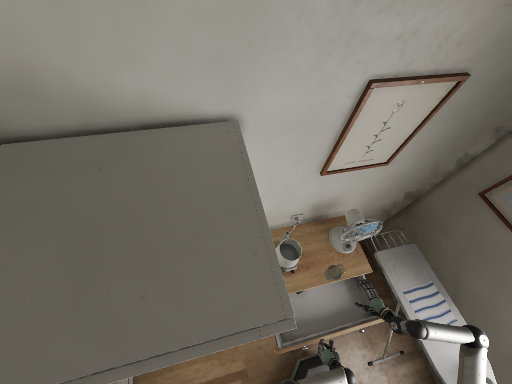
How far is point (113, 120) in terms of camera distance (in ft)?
1.997

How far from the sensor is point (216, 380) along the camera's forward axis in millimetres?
1870

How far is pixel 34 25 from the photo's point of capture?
1.345 feet

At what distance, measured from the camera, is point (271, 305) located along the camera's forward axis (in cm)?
41.9

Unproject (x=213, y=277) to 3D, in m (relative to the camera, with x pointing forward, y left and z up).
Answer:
(0.438, 0.086, -0.173)

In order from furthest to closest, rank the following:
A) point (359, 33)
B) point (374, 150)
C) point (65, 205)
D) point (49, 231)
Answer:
point (374, 150), point (359, 33), point (65, 205), point (49, 231)

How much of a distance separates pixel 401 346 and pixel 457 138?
6.726 ft

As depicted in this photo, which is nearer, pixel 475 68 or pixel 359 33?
pixel 359 33

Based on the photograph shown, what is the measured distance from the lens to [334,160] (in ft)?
3.391

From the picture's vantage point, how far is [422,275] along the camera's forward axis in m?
1.600

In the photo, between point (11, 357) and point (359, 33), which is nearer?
point (11, 357)

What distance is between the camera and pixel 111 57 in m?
0.482

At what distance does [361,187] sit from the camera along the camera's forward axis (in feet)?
4.589

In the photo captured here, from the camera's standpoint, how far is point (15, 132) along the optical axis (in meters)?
0.572

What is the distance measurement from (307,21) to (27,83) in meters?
0.657

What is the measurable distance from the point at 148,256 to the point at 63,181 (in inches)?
12.01

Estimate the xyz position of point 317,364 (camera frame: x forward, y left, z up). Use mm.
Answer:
(1785, -508, -1424)

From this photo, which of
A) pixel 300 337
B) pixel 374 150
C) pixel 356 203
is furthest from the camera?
pixel 356 203

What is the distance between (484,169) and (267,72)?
1635mm

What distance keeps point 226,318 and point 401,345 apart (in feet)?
8.467

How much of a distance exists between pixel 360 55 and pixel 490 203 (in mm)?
1463

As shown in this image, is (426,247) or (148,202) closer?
(148,202)

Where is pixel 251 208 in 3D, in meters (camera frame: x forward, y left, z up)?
(0.528, 0.011, -0.040)
